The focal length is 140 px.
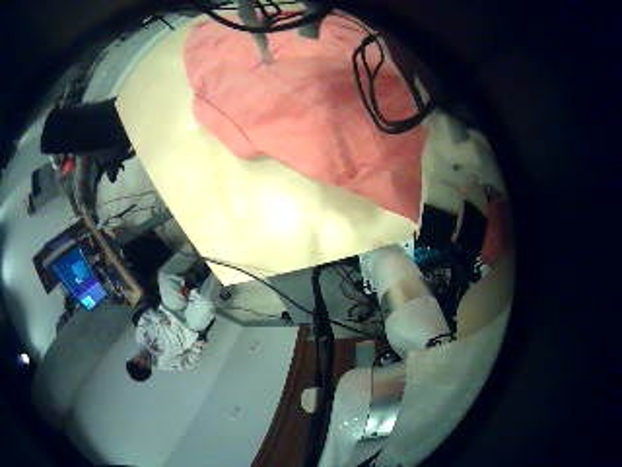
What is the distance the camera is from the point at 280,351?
1.417 m

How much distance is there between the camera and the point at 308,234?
0.842 feet

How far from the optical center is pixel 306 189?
214mm

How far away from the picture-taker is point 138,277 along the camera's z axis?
1484mm

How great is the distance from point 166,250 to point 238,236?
6.230 feet

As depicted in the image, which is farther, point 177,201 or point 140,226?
point 140,226

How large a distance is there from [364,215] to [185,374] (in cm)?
211.2

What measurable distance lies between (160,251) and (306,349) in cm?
212.4

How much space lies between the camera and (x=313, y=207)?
0.226m

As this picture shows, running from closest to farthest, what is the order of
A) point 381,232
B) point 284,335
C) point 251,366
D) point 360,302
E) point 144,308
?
1. point 381,232
2. point 360,302
3. point 144,308
4. point 251,366
5. point 284,335

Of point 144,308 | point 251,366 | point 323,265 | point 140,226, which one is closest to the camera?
point 323,265

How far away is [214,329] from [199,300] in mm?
1231

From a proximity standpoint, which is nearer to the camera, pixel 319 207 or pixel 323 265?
pixel 319 207

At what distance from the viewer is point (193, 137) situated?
0.216m

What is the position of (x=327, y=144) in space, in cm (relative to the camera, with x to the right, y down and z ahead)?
(9.5, -14.8, 14.5)

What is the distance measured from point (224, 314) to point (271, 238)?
210.6 cm

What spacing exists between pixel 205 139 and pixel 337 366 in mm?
1502

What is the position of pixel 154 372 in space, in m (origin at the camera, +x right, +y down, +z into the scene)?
(-1.203, 1.378, 1.231)

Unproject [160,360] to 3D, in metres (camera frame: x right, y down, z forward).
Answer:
(-0.864, 0.943, 1.012)

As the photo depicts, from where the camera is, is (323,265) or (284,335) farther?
(284,335)

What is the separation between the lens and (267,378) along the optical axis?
1.188 m

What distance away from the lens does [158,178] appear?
0.298 meters

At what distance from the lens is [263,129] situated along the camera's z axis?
0.161m
